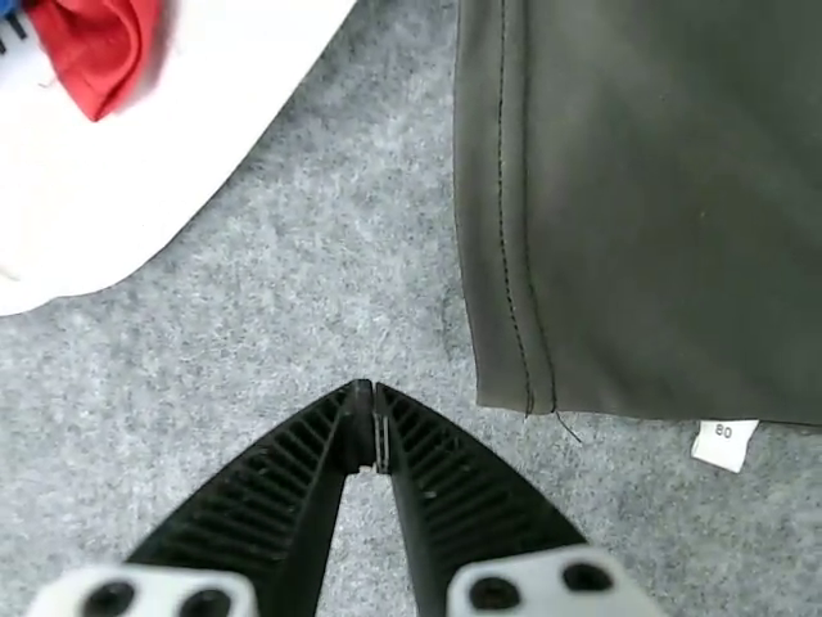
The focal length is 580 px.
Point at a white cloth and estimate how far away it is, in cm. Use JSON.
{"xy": [117, 193], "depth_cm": 15.3}
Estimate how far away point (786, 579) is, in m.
0.178
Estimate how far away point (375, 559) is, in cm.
18.0
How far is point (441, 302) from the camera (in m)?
0.164
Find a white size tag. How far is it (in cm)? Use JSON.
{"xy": [719, 444], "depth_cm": 16.9}
